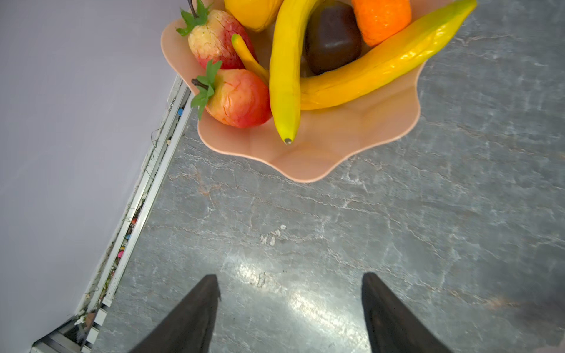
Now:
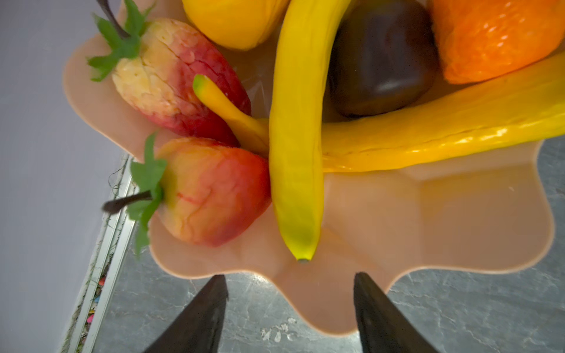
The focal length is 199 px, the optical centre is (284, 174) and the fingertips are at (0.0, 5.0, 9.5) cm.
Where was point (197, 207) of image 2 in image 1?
[234, 88]
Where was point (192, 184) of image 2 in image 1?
[231, 78]
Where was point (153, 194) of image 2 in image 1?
[209, 88]
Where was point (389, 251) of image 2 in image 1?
[343, 147]
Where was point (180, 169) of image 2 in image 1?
[224, 73]
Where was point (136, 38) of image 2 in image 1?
[203, 17]
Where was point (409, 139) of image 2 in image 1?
[349, 77]
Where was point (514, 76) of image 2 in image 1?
[394, 36]
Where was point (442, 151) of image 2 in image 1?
[366, 81]
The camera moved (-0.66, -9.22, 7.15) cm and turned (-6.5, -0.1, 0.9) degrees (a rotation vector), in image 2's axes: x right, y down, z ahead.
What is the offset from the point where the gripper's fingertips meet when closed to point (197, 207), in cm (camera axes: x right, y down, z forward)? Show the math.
In image 1: (234, 88)
Lens distortion: small, but non-square pixels can throw off triangulation
Estimated depth ≈ 7.8 cm
Right of the camera = (x − centre x) × depth / focal length = (197 − 284) × 7.8 / 199 = -3.4 cm
Down from the camera = (y − centre y) × depth / focal length = (207 − 174) × 7.8 / 199 = 1.3 cm
From the fingertips = (right, down, depth) − fingertips = (-3.4, 1.3, 7.8) − (0.0, 5.0, 9.5) = (-3.4, -3.7, -1.7) cm
If I closed now, would that point be between the fingertips? no
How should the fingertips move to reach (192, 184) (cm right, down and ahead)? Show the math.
In image 1: (231, 78)
Lens distortion: small, but non-square pixels can throw off triangulation
Estimated depth ≈ 7.8 cm
Right of the camera = (x − centre x) × depth / focal length = (192 − 284) × 7.8 / 199 = -3.6 cm
Down from the camera = (y − centre y) × depth / focal length = (184 − 174) × 7.8 / 199 = 0.4 cm
From the fingertips = (right, down, depth) − fingertips = (-3.6, 0.4, 7.8) − (0.0, 5.0, 9.5) = (-3.6, -4.6, -1.7) cm
If I closed now, would that point be between the fingertips? no
